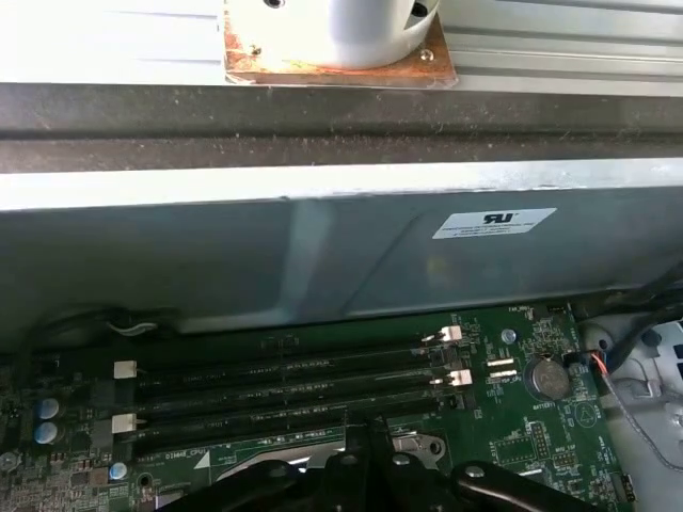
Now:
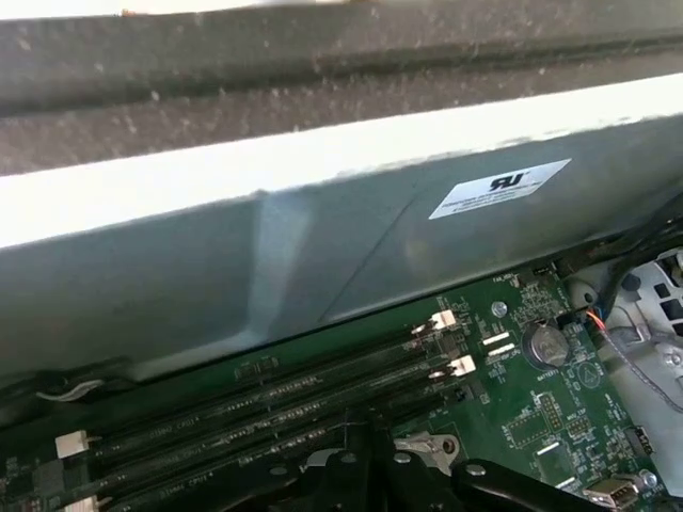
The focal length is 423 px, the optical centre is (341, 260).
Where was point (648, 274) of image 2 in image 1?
[669, 333]
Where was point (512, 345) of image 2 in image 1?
[515, 371]
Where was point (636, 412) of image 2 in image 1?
[627, 461]
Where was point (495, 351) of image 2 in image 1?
[497, 374]
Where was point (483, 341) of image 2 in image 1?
[488, 363]
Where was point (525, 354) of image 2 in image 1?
[525, 382]
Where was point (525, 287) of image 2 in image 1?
[538, 321]
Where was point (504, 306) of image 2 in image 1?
[513, 334]
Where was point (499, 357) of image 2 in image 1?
[500, 380]
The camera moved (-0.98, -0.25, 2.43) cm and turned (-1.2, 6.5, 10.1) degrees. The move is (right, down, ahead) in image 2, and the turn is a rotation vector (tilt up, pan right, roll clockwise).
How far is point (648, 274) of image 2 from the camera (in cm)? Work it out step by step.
Same point in image 1: (669, 333)
Lens distortion: small
Corrected for the turn = (669, 333) rotated by (1.2, -6.5, -10.1) degrees = (604, 269)
Shift in x = 604 − 648 = -44 px
Pixels from centre = 604 − 341 = 263 px
Depth = (focal length × move right − pixels from centre × move ahead) ÷ shift = (423 × (-0.98) − 263 × 2.43) ÷ (-44) = (-414.54 − 639.09) ÷ (-44) = -1053.63 ÷ (-44) = 23.9 cm
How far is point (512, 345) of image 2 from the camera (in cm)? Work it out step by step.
Same point in image 1: (515, 371)
Lens distortion: small
Corrected for the turn = (515, 371) rotated by (1.2, -6.5, -10.1) degrees = (476, 331)
Shift in x = 476 − 512 = -36 px
Pixels from centre = 476 − 341 = 135 px
Depth = (focal length × move right − pixels from centre × move ahead) ÷ shift = (423 × (-0.98) − 135 × 2.43) ÷ (-36) = (-414.54 − 328.05) ÷ (-36) = -742.59 ÷ (-36) = 20.6 cm
